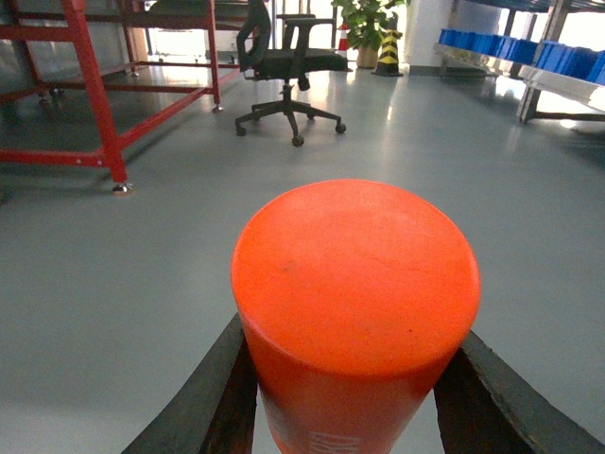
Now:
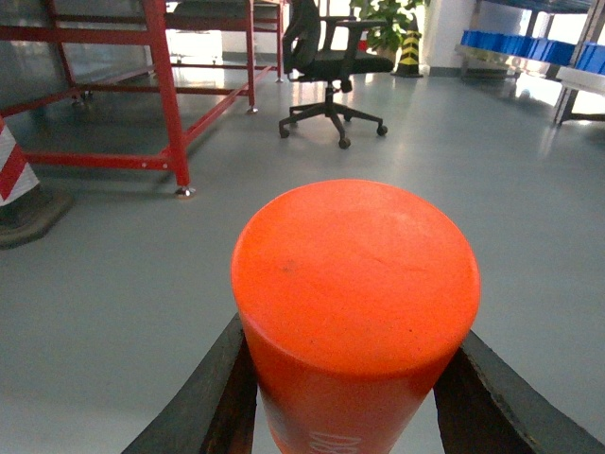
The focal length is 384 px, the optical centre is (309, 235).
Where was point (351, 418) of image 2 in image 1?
on the gripper
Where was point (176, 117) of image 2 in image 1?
[106, 114]
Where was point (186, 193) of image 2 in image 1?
[123, 189]
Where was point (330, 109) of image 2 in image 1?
[287, 107]
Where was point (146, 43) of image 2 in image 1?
[68, 39]
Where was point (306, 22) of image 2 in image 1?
[257, 20]
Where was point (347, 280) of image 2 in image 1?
moved
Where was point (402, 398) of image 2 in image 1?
on the gripper
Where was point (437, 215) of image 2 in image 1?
on the gripper
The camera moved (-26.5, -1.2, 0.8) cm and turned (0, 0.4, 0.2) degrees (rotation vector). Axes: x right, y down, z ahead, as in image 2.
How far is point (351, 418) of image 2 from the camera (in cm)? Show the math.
Same point in image 1: it moves with the camera, so can't triangulate
Depth ≈ 7.1 cm
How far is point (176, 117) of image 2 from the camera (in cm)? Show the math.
Same point in image 1: (106, 114)
Lens distortion: small
Without the rotation = (106, 114) rotated by (0, -0.4, -0.2) degrees = (102, 114)
Disparity in x = 102 - 176 = -74 px
Pixels from centre = 102 - 309 = -207 px
Depth = (focal length · move right - pixels from centre · move ahead) / disparity = (384 · (-26.5) - (-207) · 0.8) / (-74) = (-10176 - (-165.6)) / (-74) = -10010.4 / (-74) = 135.3 cm
